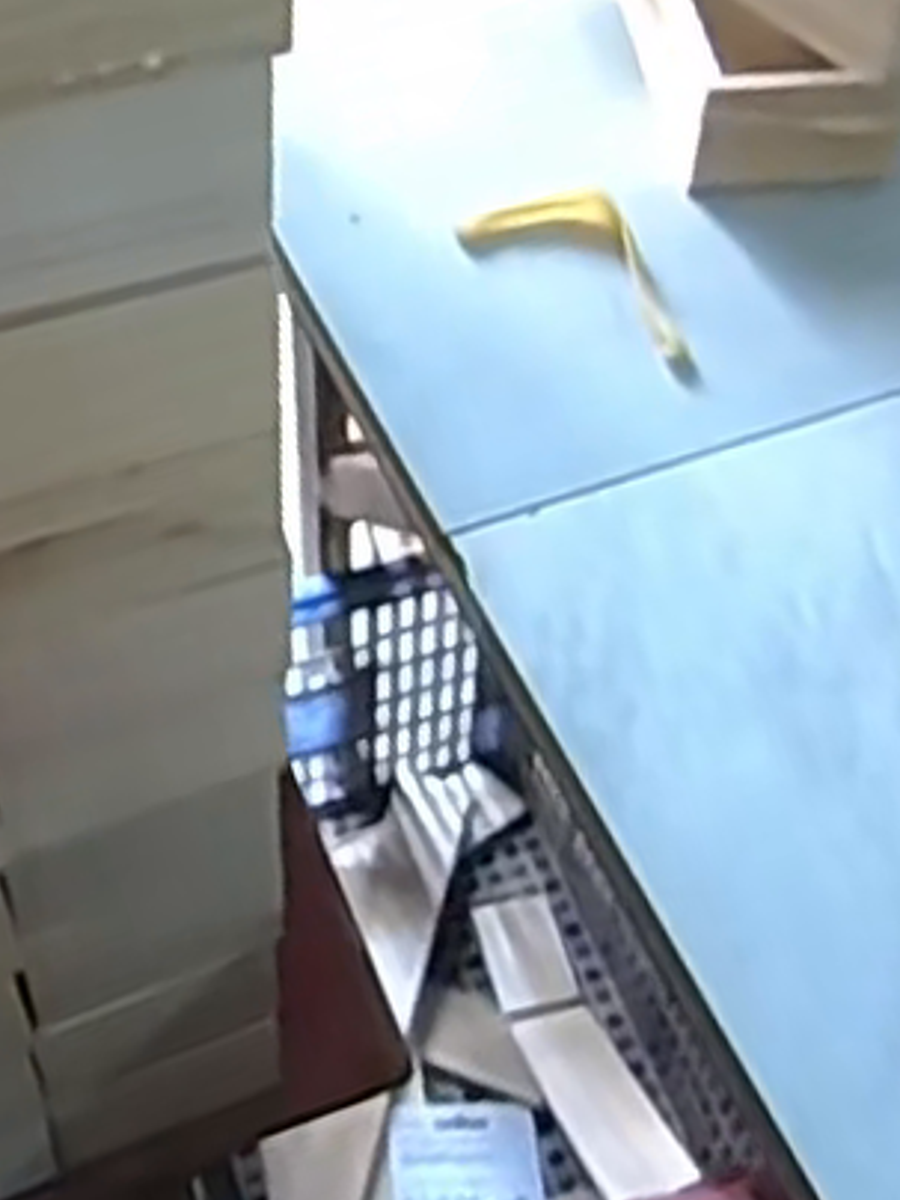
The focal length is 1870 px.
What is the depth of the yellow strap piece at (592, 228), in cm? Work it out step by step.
Endpoints: (458, 225), (694, 361)
Actual size ≈ 12.5 cm
Apparent size = √((694 − 458)² + (361 − 225)²) = 272 px
Distance = focal length × actual size / apparent size = 1870 × 12.5 / 272 = 85.9 cm
